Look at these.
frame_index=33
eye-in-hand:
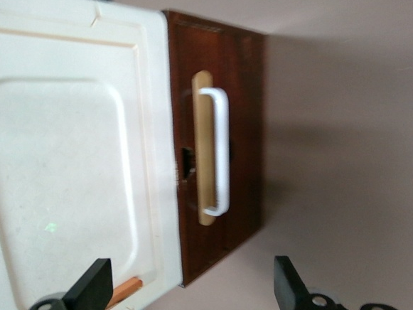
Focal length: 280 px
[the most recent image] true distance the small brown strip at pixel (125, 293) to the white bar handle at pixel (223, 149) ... 7.8 in
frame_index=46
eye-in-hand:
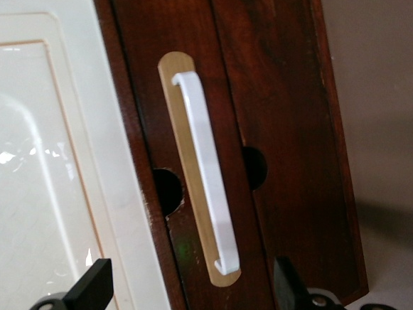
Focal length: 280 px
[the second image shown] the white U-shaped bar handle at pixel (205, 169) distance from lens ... 8.1 in
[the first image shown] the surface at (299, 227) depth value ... 18.3 in
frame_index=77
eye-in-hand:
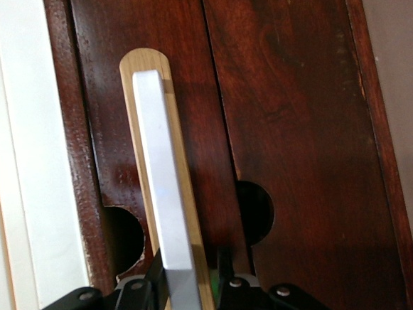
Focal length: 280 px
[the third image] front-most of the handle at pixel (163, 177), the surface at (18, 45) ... the handle at pixel (163, 177)
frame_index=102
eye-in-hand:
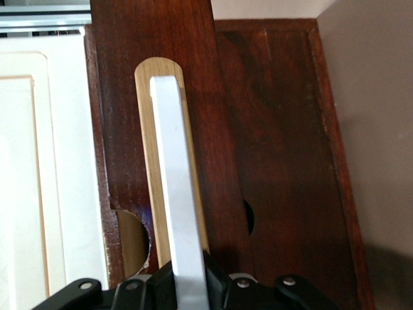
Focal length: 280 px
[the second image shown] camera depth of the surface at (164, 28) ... 8.7 in
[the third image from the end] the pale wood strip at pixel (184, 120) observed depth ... 8.7 in
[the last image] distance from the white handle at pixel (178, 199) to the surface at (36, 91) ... 6.2 in
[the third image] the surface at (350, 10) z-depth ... 7.1 in
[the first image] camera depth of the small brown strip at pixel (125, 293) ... 11.8 in
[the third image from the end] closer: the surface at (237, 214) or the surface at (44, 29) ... the surface at (44, 29)
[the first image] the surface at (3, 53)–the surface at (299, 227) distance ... 17.6 in
